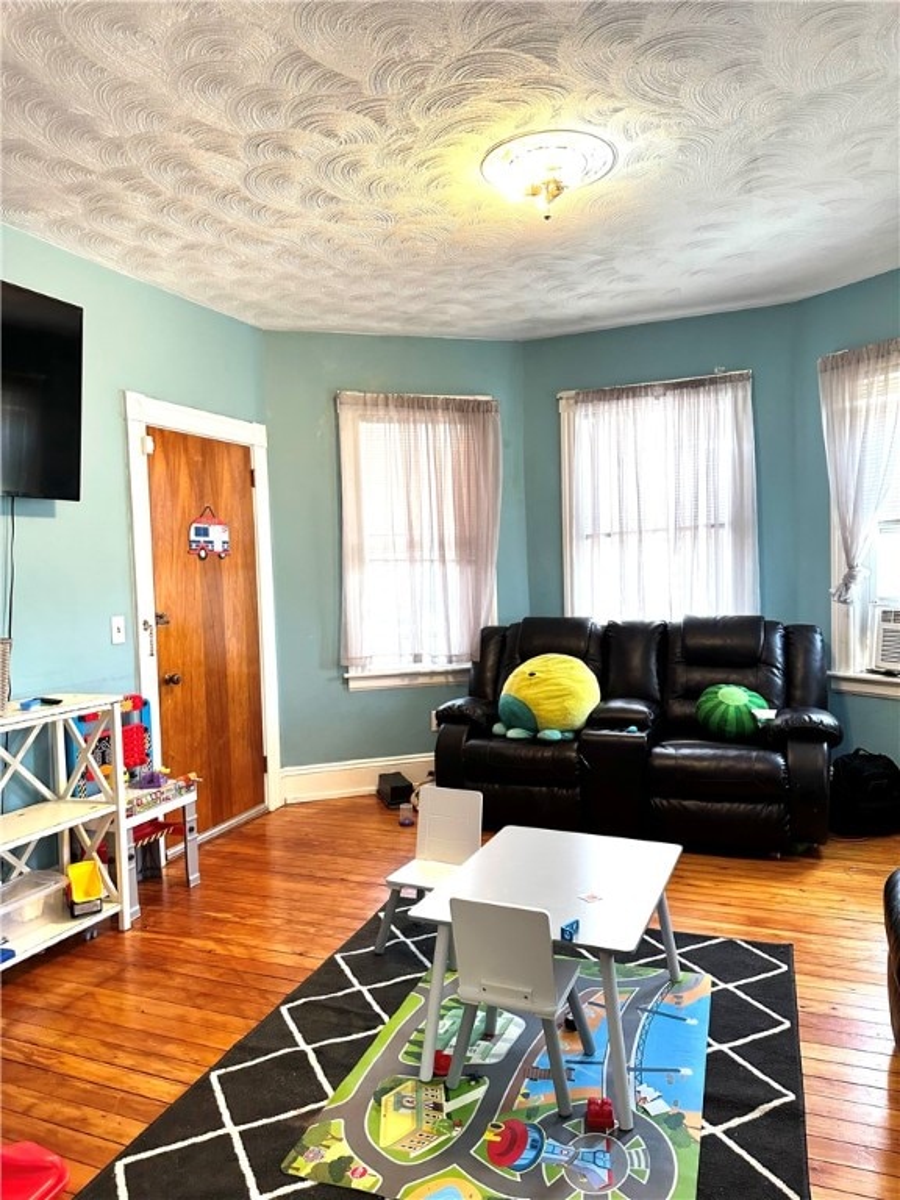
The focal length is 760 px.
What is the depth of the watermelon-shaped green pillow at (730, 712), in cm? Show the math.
Edges: (695, 712), (774, 712)
Physical span ≈ 39.8 cm
Span in the image = 774 - 695 = 79 px
Depth = focal length * physical span / span in the image = 760 * 39.8 / 79 = 382.9 cm
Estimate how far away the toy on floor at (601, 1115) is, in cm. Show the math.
Edges: (602, 1096), (602, 1134)
Physical span ≈ 9.0 cm
Span in the image = 1134 - 1096 = 38 px
Depth = focal length * physical span / span in the image = 760 * 9.0 / 38 = 180.0 cm
